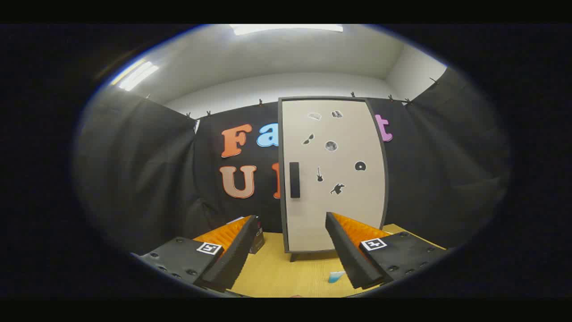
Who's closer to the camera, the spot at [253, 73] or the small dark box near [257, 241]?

The small dark box near [257, 241]

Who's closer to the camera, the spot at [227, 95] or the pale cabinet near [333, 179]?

The pale cabinet near [333, 179]

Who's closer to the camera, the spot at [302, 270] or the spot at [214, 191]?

The spot at [302, 270]

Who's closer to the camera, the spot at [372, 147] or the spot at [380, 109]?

The spot at [372, 147]

